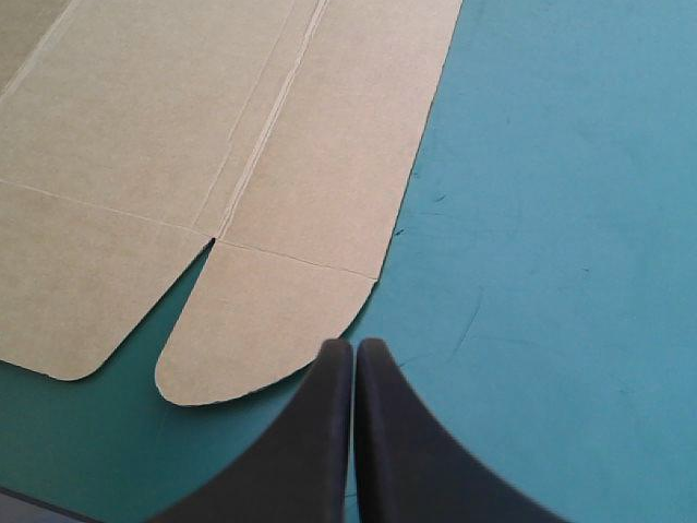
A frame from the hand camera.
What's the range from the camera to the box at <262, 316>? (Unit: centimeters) Approximately 28.9cm.
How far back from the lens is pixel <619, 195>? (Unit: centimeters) Approximately 31.4cm.
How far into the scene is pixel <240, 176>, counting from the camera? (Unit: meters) Approximately 0.329m.
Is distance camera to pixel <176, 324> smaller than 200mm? No.
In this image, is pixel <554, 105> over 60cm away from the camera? No.
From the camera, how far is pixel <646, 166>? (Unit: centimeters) Approximately 32.1cm.
